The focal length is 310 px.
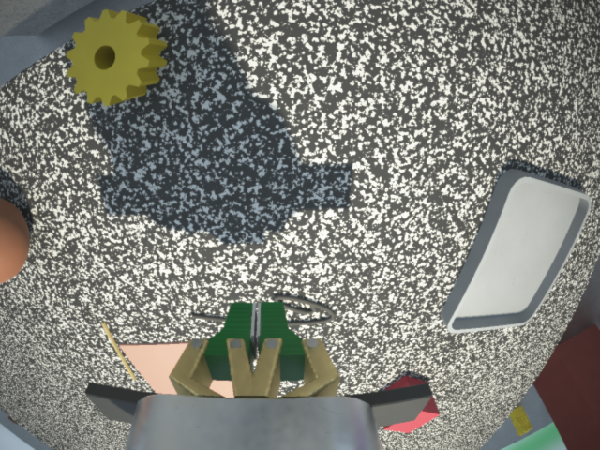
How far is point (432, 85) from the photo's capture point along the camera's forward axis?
0.138 meters

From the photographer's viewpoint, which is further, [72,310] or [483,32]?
[72,310]

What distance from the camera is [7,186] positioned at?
0.139 metres

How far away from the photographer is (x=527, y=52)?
12.7cm

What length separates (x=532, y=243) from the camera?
7.47 inches

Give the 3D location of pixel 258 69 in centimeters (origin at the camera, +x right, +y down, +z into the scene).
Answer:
(-1.8, -7.2, 13.0)

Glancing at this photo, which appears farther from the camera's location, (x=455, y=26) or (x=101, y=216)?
(x=101, y=216)

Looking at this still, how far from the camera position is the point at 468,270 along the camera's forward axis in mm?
190

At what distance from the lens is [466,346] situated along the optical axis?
0.245 metres

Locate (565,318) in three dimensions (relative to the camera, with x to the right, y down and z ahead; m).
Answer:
(0.312, 0.107, 0.256)

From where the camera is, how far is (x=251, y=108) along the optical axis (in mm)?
138

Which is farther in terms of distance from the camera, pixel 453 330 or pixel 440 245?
pixel 453 330

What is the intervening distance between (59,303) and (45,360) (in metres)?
0.122

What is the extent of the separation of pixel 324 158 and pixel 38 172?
172 millimetres

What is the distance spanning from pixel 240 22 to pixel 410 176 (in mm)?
117

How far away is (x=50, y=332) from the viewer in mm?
206
